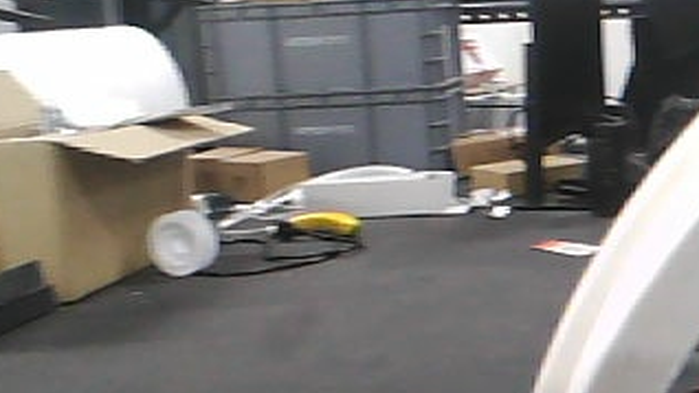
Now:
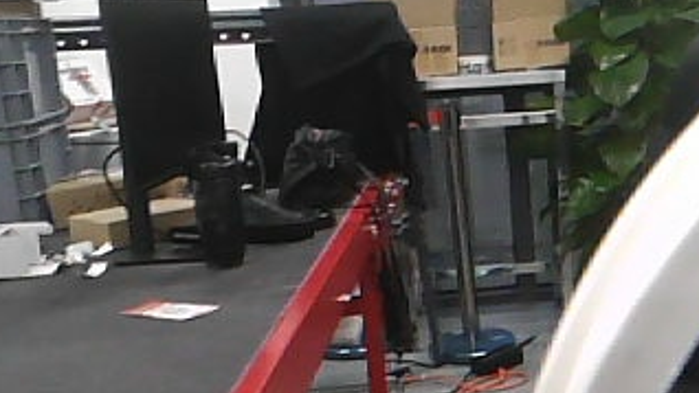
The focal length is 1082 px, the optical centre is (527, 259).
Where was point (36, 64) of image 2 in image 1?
[448, 35]
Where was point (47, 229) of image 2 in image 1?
[453, 176]
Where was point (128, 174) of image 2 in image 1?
[533, 131]
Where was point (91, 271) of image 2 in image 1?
[495, 212]
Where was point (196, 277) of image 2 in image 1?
[584, 223]
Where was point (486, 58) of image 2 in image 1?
out of view
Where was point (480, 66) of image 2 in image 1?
out of view
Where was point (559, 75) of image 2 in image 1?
out of view
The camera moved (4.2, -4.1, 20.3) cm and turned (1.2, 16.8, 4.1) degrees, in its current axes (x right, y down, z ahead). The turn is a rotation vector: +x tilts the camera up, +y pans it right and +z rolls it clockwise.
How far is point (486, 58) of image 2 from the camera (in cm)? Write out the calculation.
Same point in image 1: out of view, so can't triangulate
Estimated depth ≈ 372.5 cm
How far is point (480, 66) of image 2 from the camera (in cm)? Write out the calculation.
Same point in image 1: out of view, so can't triangulate
Estimated depth ≈ 373.2 cm
